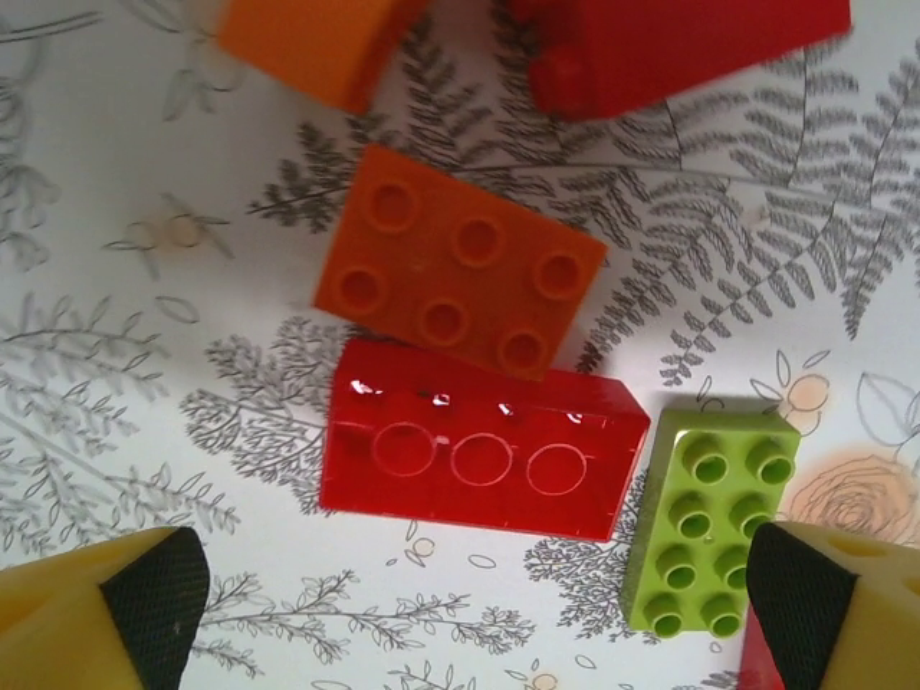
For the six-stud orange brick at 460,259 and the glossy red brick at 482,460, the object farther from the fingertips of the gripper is the six-stud orange brick.
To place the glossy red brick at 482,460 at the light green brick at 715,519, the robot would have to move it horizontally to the right in the image.
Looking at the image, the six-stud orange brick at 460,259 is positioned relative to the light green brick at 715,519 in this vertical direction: up.
